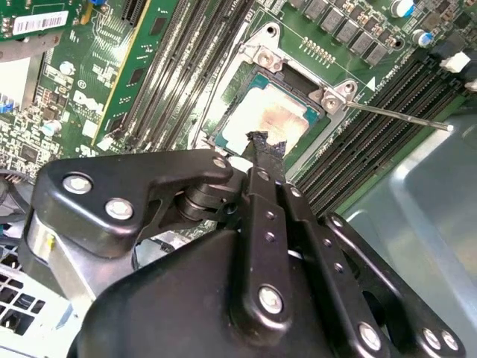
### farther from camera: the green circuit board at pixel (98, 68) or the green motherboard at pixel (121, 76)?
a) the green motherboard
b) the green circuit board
b

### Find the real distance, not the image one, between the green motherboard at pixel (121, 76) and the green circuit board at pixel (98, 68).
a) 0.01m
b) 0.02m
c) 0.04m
c

